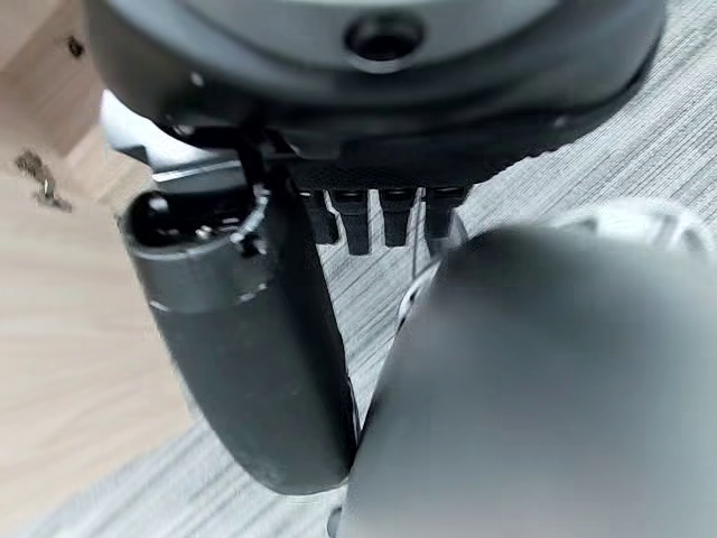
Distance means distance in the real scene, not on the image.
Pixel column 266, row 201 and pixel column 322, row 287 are 2.4 cm apart.
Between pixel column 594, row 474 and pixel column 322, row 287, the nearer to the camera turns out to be pixel column 594, row 474.
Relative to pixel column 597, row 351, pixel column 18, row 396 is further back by 29.2 cm.
